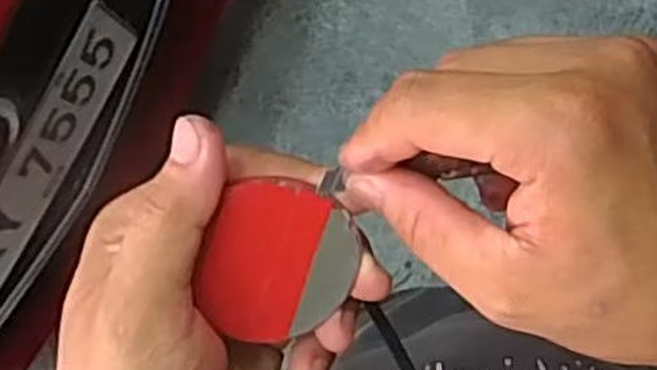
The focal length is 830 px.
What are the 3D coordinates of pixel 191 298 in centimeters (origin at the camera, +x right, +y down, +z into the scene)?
(-4.1, 3.6, 26.9)

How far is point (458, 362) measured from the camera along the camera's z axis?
0.389 meters

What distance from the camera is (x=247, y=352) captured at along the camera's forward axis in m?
0.320

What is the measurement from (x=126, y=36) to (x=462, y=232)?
2.765ft

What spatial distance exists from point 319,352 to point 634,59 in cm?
14.8

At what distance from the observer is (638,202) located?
0.685 feet

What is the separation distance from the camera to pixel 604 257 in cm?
21.6

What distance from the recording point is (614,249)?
0.214 m

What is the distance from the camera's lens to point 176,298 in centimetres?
26.1

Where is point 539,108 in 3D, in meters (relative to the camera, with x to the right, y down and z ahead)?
(0.054, -0.020, 0.208)

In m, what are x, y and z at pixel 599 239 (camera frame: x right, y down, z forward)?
(0.073, 0.014, 0.214)

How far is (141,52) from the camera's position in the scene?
1.080 meters

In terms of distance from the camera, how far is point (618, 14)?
140.6 centimetres

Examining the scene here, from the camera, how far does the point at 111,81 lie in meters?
1.037
